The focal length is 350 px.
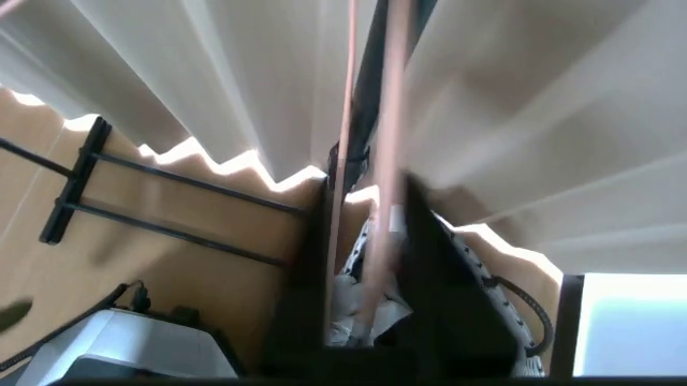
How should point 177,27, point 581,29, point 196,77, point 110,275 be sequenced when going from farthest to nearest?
1. point 110,275
2. point 196,77
3. point 177,27
4. point 581,29

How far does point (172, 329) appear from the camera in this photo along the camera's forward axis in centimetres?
73.8

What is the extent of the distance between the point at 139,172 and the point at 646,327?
1.345 metres

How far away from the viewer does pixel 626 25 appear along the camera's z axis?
31.3 cm

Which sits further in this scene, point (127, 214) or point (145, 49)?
point (127, 214)

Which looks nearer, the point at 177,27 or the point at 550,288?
the point at 177,27

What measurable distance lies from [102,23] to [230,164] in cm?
57.2

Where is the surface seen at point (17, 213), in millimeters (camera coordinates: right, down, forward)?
(-885, 52, 949)

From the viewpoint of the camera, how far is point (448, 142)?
1.999 ft

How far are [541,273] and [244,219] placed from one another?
36.54 inches

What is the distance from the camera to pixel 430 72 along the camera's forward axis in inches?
17.65

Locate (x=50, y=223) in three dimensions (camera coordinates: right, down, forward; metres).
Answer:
(-0.793, 0.078, 0.947)

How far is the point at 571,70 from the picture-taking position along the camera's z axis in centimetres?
38.1

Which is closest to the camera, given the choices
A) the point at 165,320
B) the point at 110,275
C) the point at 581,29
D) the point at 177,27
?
the point at 581,29

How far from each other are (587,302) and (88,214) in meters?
1.407

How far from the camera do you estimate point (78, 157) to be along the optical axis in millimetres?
986

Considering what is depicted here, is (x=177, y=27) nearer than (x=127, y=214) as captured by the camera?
Yes

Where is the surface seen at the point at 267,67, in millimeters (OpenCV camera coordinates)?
(-111, -190, 522)

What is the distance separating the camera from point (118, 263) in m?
0.955

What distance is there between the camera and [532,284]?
1.095 m

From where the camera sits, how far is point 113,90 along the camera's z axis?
666mm

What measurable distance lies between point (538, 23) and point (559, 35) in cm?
2.8

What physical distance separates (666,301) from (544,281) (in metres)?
0.336
